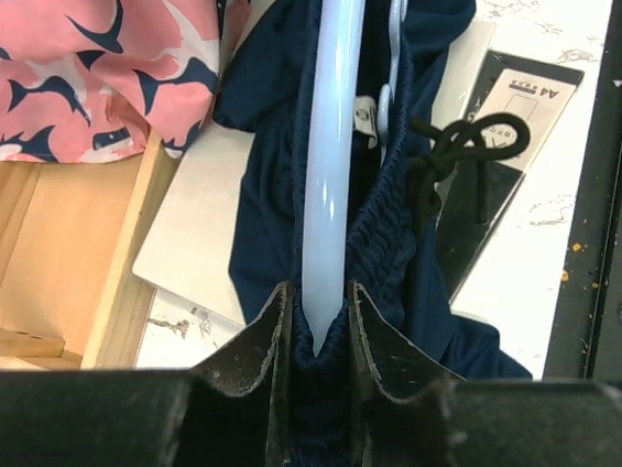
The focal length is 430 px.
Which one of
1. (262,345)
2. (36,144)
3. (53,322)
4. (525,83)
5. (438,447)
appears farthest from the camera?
(36,144)

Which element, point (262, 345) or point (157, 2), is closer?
point (262, 345)

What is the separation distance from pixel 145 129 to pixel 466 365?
40.4cm

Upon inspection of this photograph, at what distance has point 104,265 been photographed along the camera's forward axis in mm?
470

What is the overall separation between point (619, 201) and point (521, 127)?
3.62 inches

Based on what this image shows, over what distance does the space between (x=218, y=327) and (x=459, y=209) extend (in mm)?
241

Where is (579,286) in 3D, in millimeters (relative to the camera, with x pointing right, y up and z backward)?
(202, -40, -313)

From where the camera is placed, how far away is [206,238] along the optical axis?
1.264 ft

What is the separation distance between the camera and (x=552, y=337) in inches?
12.17

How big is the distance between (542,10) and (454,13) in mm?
92

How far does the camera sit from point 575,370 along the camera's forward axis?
299 millimetres

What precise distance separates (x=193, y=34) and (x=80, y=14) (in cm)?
7.3

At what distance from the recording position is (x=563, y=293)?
0.315 metres

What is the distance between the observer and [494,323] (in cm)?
32.2

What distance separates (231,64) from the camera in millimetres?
384

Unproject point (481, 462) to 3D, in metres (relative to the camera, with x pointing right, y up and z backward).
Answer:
(0.012, -0.016, -0.029)

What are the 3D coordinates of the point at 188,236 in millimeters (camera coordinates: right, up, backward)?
(-109, -3, -393)

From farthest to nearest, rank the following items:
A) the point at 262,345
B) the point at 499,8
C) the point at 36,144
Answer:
1. the point at 36,144
2. the point at 499,8
3. the point at 262,345

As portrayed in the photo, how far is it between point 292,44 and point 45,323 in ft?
1.292

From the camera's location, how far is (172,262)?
391 millimetres

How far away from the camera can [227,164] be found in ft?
1.308

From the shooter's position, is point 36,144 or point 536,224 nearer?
point 536,224

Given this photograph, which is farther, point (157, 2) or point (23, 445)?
point (157, 2)
